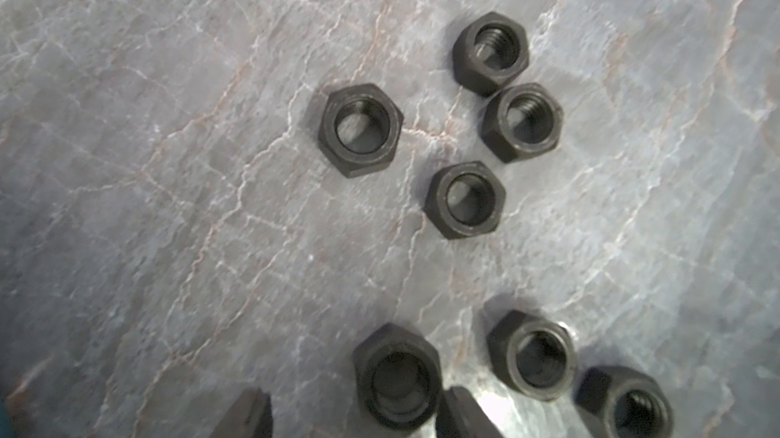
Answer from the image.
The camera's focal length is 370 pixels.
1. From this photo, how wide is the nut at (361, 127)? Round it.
around 1 inch
